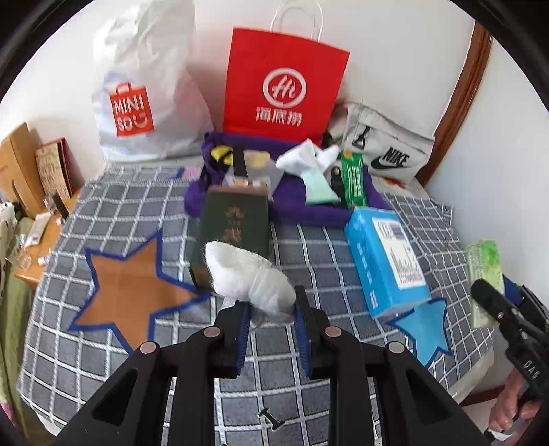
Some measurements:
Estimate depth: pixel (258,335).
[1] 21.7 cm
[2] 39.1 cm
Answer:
1
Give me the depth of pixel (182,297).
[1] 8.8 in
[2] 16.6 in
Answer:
1
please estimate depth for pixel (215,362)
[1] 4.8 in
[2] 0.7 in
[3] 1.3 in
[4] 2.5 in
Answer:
4
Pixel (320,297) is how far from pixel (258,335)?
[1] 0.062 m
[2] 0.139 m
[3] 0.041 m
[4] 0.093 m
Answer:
4
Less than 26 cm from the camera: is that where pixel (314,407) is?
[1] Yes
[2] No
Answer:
1
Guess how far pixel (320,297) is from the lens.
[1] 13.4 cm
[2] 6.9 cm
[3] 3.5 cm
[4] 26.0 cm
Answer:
4
